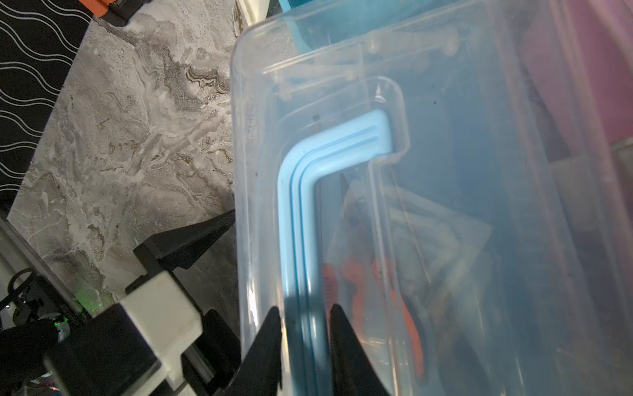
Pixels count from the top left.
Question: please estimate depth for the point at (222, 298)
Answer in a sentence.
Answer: From where the picture was taken, the point at (222, 298) is about 245 mm away.

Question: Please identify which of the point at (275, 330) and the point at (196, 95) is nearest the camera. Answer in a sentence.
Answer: Looking at the point at (275, 330) and the point at (196, 95), the camera sits closer to the point at (275, 330).

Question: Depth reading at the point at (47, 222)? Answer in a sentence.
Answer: The distance between the lens and the point at (47, 222) is 344 mm.

